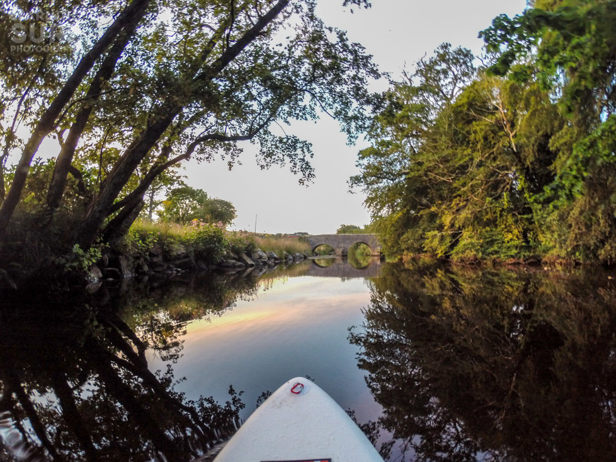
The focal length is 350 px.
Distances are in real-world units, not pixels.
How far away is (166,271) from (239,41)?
838cm

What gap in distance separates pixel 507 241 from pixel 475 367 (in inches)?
476

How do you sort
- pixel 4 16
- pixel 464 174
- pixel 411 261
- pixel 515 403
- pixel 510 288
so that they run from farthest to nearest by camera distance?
1. pixel 411 261
2. pixel 464 174
3. pixel 510 288
4. pixel 4 16
5. pixel 515 403

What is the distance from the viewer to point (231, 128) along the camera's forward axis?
772cm

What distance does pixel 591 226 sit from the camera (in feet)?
30.6

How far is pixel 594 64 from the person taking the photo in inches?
215

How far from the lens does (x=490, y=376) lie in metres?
2.57

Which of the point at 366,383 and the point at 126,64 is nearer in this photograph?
the point at 366,383

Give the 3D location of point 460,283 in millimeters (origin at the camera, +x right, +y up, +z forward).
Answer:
(3560, -1218, 8148)

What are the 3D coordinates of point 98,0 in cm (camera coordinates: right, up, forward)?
(-343, 377, 572)

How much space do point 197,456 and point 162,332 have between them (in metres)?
2.79

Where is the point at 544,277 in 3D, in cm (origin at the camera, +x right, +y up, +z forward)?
(589, -116, 870)

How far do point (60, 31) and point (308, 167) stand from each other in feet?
16.5

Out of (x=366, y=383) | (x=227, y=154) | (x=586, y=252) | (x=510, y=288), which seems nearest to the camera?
(x=366, y=383)

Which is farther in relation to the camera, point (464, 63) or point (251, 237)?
point (251, 237)

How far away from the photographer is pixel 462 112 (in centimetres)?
1433

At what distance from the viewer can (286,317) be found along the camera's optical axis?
502 cm

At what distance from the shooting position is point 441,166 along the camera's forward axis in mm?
14500

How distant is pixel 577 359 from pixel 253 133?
6.71 m

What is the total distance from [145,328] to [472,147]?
1356 centimetres

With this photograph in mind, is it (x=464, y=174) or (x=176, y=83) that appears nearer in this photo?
(x=176, y=83)

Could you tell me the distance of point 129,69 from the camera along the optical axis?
5531 mm

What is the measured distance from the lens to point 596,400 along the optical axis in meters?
2.12
